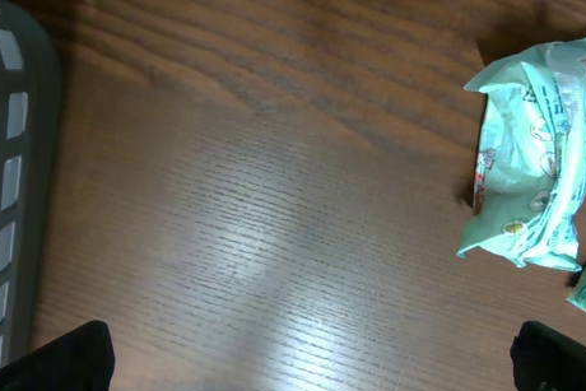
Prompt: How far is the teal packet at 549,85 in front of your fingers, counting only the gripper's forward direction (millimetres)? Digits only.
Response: 115

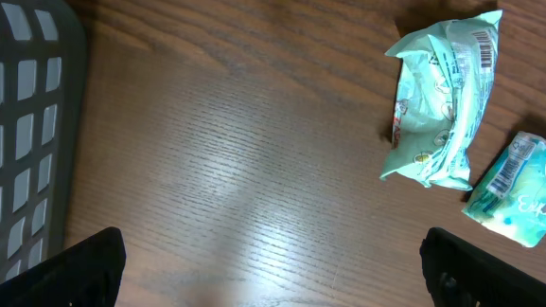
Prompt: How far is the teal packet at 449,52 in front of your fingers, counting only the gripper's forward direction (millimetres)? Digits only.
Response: 115

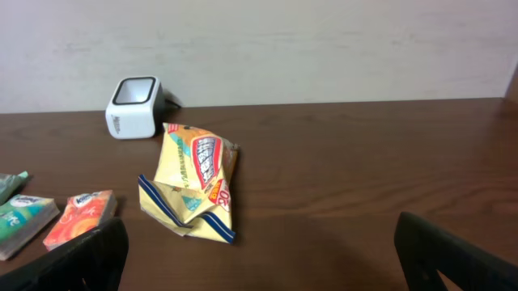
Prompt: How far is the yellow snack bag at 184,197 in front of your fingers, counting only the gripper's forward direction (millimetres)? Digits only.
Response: 163

